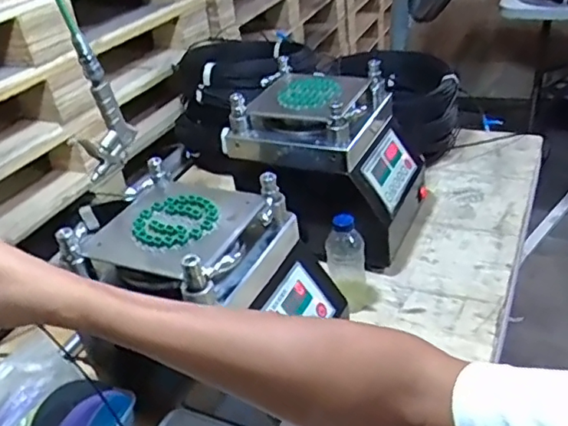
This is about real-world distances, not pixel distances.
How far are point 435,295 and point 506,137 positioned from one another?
610mm

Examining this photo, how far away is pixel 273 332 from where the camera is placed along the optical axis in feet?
1.31

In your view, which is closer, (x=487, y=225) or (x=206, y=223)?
(x=206, y=223)

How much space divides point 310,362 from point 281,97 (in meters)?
0.71

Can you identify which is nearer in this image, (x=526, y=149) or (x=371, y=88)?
(x=371, y=88)

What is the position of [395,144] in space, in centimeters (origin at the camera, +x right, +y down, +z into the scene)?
(20.3, -12.5, 106.6)

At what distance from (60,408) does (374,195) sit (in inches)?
22.11

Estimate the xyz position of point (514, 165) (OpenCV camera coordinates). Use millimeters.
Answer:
(515, -105, 1311)

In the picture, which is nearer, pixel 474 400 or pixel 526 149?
pixel 474 400

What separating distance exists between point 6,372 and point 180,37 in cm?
113.7

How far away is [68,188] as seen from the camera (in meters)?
1.27

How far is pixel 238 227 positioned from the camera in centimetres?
71.1

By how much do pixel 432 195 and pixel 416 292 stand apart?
313 millimetres

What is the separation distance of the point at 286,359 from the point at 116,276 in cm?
36.8

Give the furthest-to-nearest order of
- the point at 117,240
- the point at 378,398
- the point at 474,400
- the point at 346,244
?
the point at 346,244 > the point at 117,240 > the point at 378,398 > the point at 474,400

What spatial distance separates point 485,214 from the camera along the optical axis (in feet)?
3.79

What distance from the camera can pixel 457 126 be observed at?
137.8cm

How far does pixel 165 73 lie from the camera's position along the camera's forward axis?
58.40 inches

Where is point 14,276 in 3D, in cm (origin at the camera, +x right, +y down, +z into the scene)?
(-18.1, 4.3, 39.4)

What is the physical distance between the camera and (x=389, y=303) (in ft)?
3.16

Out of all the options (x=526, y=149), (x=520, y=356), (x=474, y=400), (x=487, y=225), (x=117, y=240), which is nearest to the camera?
(x=474, y=400)

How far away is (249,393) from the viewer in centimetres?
39.6

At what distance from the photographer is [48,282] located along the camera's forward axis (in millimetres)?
395
